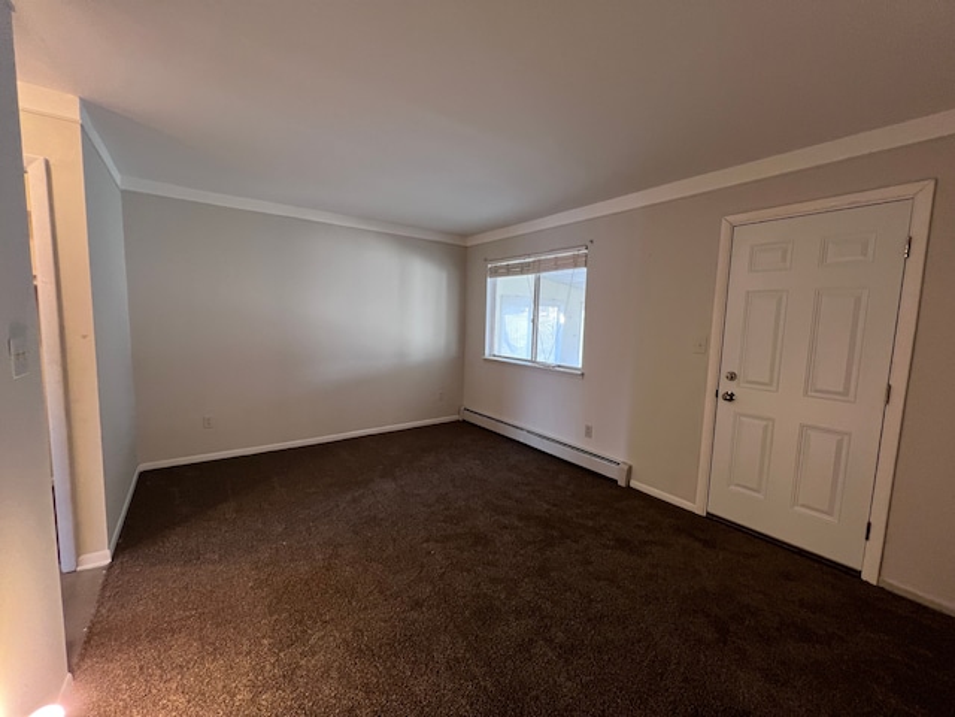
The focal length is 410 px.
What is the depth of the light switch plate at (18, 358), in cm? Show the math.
Endpoints: (16, 337), (20, 377)
Actual size ≈ 11.6 cm
Size in the image = sqrt((20 - 16)^2 + (377 - 337)^2) = 40 px
Depth = focal length * actual size / size in the image = 410 * 11.6 / 40 = 118.9 cm
